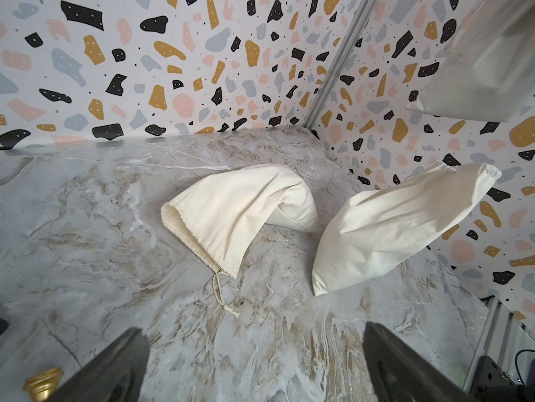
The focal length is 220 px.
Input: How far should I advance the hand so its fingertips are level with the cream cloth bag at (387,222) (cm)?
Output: 21.2 centimeters along the approach axis.
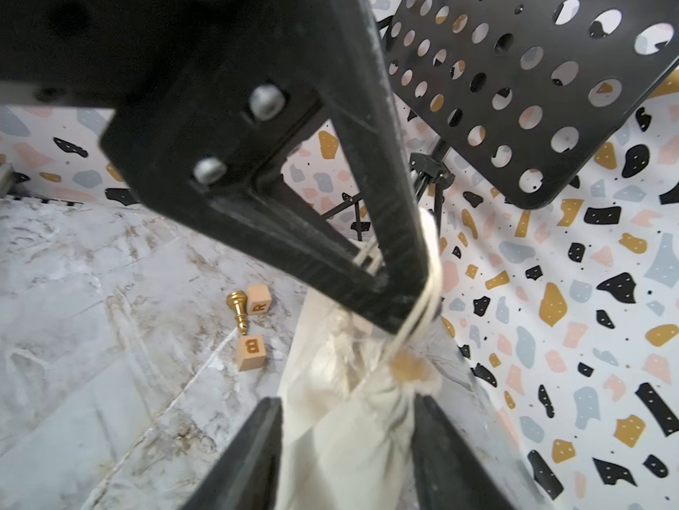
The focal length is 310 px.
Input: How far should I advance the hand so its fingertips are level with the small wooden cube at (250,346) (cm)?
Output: 23.6 centimeters along the approach axis.
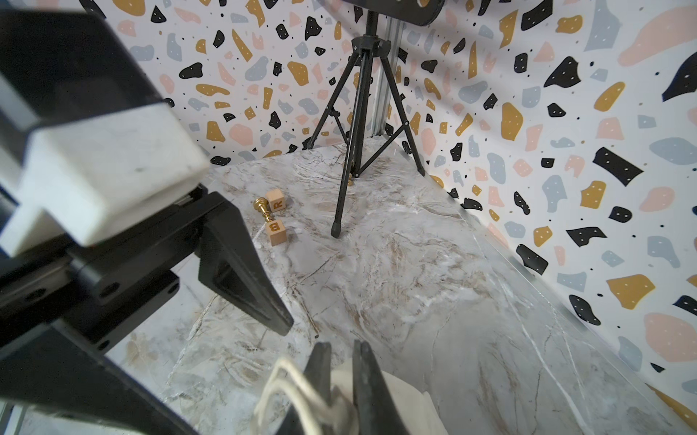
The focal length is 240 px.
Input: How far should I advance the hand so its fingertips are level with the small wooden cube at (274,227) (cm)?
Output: 32.1 centimeters along the approach axis.
